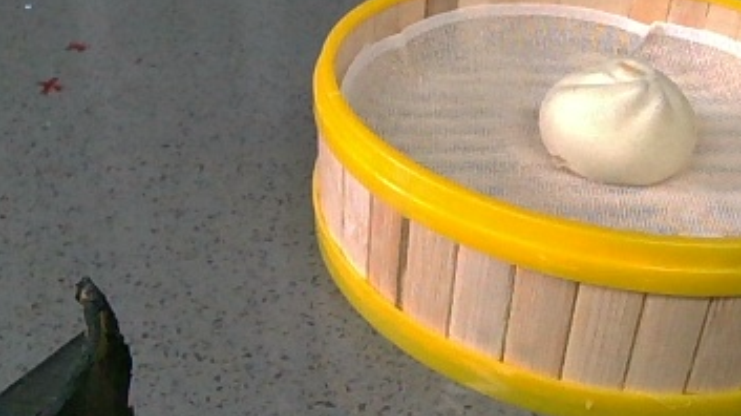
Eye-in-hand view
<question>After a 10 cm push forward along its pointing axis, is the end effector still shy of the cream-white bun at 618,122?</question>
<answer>yes</answer>
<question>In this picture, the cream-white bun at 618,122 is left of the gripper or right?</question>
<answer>For the cream-white bun at 618,122, it's right.</answer>
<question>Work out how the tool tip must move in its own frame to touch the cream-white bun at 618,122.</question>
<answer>It's 6.9 cm right, 6.2 cm down and 18.5 cm forward in the gripper's frame.</answer>
